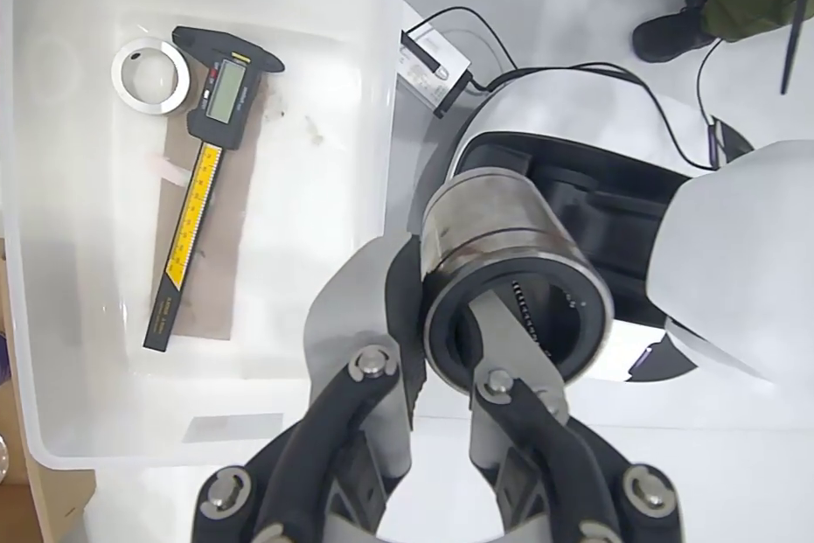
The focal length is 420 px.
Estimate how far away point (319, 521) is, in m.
0.07
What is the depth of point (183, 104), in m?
0.29
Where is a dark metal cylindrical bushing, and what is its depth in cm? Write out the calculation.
Pixel: (491, 232)
Edges: (424, 285), (591, 266)
Size in the image = sqrt((591 - 424)**2 + (285 - 266)**2) = 168 px
Real size ~ 4.8 cm
Depth = focal length * real size / size in the image = 420 * 4.8 / 168 = 12.0 cm
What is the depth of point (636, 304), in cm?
86.4
